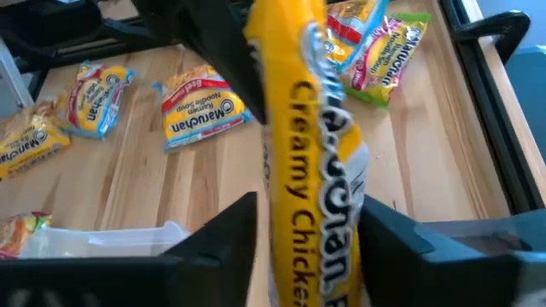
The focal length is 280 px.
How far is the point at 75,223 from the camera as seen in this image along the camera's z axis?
0.393 metres

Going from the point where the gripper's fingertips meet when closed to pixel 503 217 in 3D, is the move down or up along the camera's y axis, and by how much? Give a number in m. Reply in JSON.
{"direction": "down", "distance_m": 0.045}

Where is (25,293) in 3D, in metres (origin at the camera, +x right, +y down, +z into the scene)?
(-0.033, 0.018, 0.035)

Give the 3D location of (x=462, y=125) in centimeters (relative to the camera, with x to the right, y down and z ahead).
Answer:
(21.3, -3.2, 31.9)

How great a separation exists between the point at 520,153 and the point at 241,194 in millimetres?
307

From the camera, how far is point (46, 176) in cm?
44.4

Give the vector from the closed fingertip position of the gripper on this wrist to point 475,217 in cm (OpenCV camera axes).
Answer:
(19.0, 4.6, 17.0)

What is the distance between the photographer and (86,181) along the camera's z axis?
0.421 m

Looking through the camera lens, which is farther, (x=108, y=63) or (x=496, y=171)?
(x=108, y=63)

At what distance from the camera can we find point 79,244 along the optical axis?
1.239 feet

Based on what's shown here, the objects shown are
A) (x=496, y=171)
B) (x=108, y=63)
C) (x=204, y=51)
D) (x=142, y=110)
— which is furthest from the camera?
(x=108, y=63)

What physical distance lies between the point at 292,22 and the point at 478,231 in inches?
11.96

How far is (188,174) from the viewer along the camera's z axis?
38.2cm

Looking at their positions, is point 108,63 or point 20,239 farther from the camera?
point 108,63

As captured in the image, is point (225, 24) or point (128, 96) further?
point (128, 96)

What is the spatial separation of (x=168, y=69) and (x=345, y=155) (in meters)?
0.479

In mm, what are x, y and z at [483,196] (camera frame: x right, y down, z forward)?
(212, 45, 285)

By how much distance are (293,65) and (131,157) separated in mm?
418

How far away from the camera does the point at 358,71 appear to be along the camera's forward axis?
0.346 m

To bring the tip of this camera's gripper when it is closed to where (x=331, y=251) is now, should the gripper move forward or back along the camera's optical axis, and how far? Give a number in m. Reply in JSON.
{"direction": "back", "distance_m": 0.036}

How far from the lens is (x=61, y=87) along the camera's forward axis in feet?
1.729

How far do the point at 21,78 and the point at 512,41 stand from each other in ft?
2.578

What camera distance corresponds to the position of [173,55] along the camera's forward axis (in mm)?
490

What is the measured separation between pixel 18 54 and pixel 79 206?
0.353m

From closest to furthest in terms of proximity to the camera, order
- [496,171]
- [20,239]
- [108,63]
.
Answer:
[496,171] < [20,239] < [108,63]

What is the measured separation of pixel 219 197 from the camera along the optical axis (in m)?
0.357

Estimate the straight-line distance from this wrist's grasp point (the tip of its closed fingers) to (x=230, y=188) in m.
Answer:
0.261
